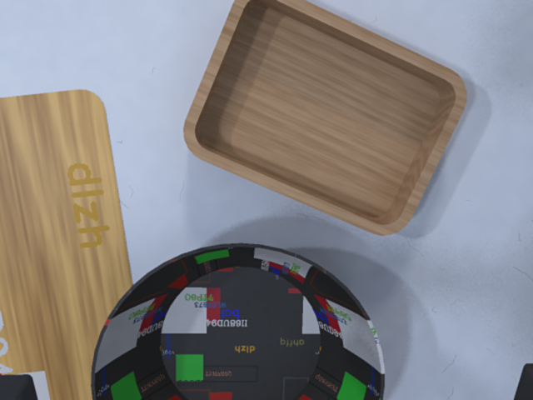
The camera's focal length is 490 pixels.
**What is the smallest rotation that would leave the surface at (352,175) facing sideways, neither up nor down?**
90 deg

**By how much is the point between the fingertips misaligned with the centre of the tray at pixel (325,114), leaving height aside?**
6.8cm

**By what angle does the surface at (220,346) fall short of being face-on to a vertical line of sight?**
0 deg

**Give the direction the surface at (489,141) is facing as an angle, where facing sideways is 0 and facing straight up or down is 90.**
90 deg

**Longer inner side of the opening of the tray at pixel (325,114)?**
9.8cm

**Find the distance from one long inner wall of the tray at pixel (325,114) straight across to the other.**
6.8cm

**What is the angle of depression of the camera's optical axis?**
81 deg

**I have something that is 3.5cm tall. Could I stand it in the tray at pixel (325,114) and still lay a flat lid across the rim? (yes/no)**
no

